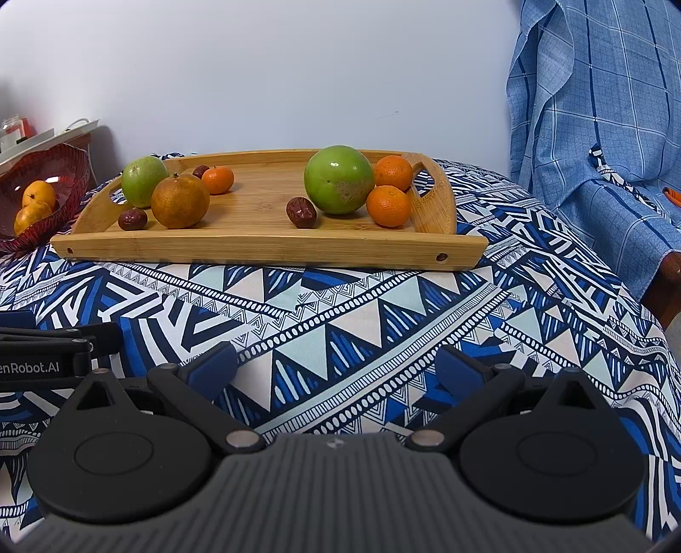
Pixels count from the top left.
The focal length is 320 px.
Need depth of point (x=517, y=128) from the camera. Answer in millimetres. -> 533 millimetres.
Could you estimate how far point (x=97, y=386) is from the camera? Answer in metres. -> 0.067 metres.
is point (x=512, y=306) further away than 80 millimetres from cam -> Yes.
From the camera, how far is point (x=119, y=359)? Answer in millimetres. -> 151 millimetres.
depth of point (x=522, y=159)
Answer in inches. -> 22.5 inches.
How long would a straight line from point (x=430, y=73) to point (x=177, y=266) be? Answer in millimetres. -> 569 millimetres.
